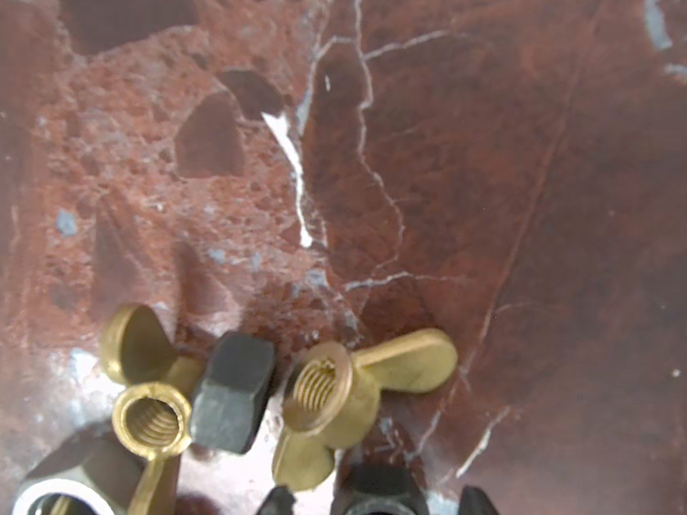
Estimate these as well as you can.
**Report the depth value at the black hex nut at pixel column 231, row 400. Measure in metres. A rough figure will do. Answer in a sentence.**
Along the camera's viewing axis, the black hex nut at pixel column 231, row 400 is 0.08 metres out.

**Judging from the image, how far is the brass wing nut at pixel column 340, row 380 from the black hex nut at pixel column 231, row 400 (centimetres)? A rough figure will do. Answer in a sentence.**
In the real scene, the brass wing nut at pixel column 340, row 380 and the black hex nut at pixel column 231, row 400 are separated by 2 centimetres, point to point.

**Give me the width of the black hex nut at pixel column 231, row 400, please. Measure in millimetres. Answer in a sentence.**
A grasp on the black hex nut at pixel column 231, row 400 requires a jaw opening of about 12 millimetres.

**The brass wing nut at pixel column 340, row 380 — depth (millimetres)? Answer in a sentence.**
In this image, the depth of the brass wing nut at pixel column 340, row 380 is roughly 85 millimetres.

